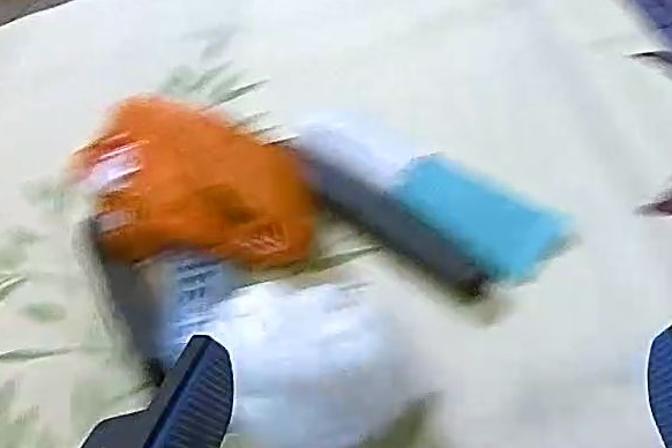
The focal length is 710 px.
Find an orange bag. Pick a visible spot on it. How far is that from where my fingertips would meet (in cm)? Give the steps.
Where the fingertips would meet: at (437, 350), depth ≈ 13.1 cm
Orange bag: at (174, 178), depth ≈ 19.1 cm
Forward = object depth − fingertip depth = 19.1 − 13.1 = 6.0 cm
Right of the fingertips ≈ -7.4 cm
Down from the fingertips ≈ -3.1 cm
Distance = √(forward² + right² + down²) = √(6.0² + (-7.4)² + (-3.1)²) = 10.0 cm
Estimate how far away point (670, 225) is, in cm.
20.1
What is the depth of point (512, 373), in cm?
17.4
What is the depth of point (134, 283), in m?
0.195
